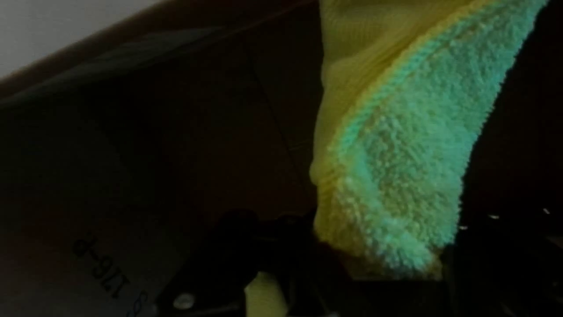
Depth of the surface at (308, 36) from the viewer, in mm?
349 millimetres

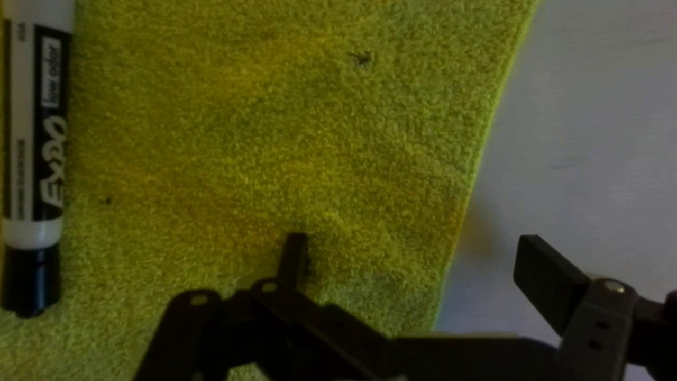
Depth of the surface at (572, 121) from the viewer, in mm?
156 millimetres

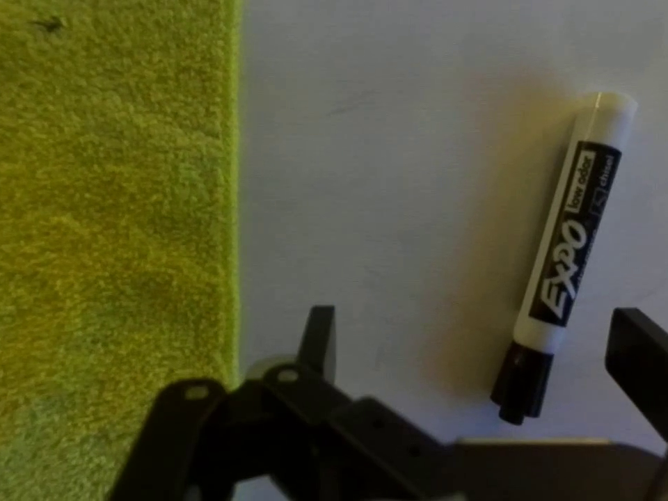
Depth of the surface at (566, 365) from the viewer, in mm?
190 millimetres

